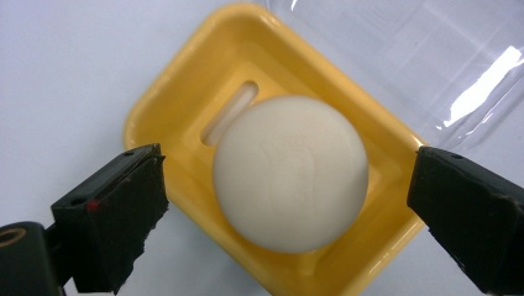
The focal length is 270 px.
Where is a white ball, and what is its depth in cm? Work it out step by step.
Location: (291, 172)
Opposite edges: (215, 154), (366, 193)
Size in the image = √((366 − 215)² + (193 − 154)²) = 156 px
Real size ≈ 6.2 cm
Depth = focal length × real size ÷ size in the image = 270 × 6.2 ÷ 156 = 10.7 cm
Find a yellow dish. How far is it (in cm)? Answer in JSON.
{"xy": [185, 105], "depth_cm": 13.7}
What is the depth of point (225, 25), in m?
0.119
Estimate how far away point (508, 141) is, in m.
0.140
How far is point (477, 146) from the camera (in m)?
0.142
